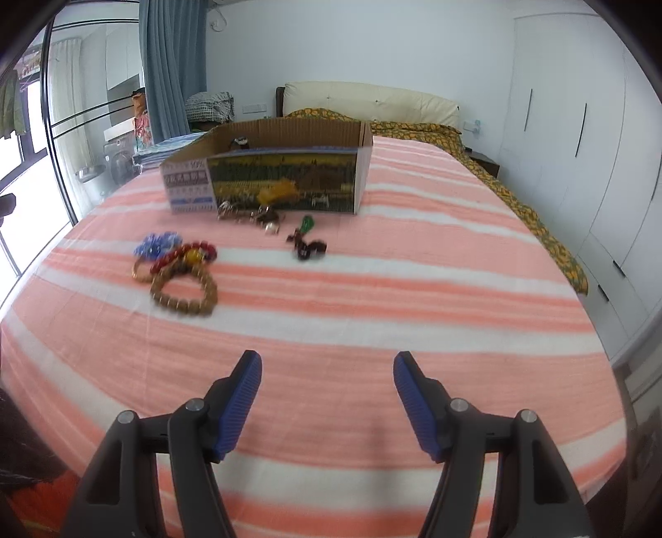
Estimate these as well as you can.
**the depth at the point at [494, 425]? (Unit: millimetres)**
63mm

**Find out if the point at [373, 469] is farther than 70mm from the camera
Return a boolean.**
true

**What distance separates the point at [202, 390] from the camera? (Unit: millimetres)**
140mm

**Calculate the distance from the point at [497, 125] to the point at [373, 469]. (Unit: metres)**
3.006m

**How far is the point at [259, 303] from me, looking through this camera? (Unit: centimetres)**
19.8cm

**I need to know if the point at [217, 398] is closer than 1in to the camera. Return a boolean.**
false

